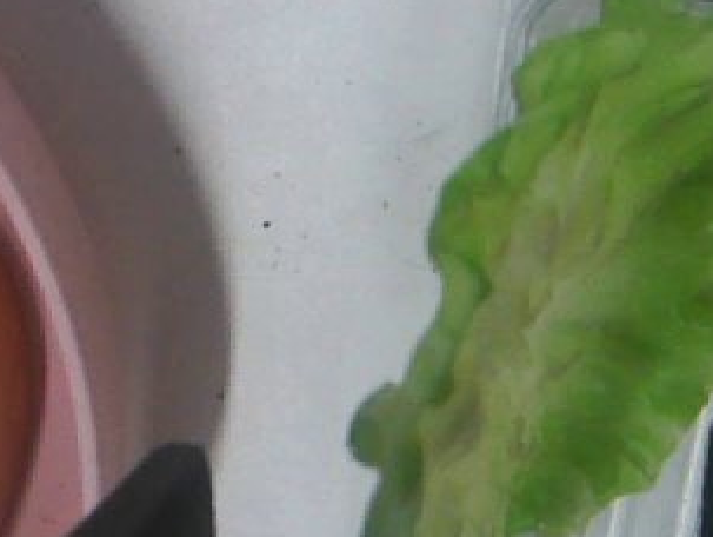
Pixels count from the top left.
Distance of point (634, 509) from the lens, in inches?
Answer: 8.0 in
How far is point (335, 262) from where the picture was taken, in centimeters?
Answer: 20.2 cm
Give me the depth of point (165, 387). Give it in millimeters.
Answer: 215 mm
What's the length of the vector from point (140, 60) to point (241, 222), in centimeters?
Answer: 3.2 cm
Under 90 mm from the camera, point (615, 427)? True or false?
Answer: false
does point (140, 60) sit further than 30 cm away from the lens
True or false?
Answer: false
